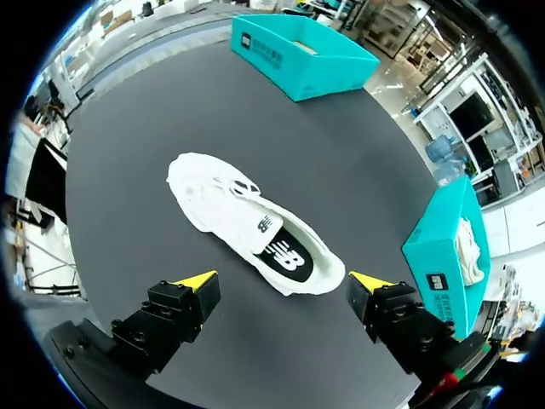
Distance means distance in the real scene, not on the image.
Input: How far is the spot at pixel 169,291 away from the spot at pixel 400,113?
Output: 280.1 cm
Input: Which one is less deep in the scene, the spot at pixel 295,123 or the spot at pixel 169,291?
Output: the spot at pixel 169,291
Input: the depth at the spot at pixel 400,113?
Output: 183.7 cm
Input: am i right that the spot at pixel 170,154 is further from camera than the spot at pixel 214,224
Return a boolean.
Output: true
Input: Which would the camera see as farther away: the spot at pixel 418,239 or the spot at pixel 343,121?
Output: the spot at pixel 343,121
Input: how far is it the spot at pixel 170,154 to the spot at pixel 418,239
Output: 54.2 cm
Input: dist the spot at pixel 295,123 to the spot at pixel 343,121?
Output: 13.6 cm
